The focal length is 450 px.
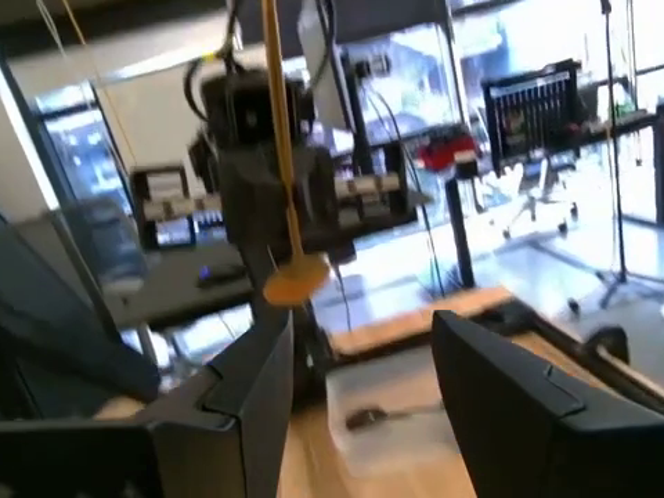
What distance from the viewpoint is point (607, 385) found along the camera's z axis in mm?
538

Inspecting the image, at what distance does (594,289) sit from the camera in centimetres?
237.7

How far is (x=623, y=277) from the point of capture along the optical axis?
7.700 ft

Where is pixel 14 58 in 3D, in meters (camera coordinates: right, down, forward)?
(-2.202, -1.317, 3.072)

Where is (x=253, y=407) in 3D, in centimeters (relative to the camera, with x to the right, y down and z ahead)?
(-1.1, 2.3, 6.4)

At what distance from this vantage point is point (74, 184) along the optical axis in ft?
11.02

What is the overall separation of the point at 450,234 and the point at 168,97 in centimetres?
213.3

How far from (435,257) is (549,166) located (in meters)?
1.09

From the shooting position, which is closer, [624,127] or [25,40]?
[624,127]

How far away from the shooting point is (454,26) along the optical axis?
11.310ft

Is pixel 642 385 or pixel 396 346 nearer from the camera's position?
pixel 642 385

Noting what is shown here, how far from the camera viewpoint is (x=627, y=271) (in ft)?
8.07

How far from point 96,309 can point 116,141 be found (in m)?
1.54

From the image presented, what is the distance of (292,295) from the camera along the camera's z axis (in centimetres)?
26.3

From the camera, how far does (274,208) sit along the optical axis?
24.6 cm

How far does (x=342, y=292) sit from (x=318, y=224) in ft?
9.41

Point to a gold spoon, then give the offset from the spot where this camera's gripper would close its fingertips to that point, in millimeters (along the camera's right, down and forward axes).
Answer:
(293, 281), offset (-33, 1, 154)

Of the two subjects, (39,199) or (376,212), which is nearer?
(376,212)
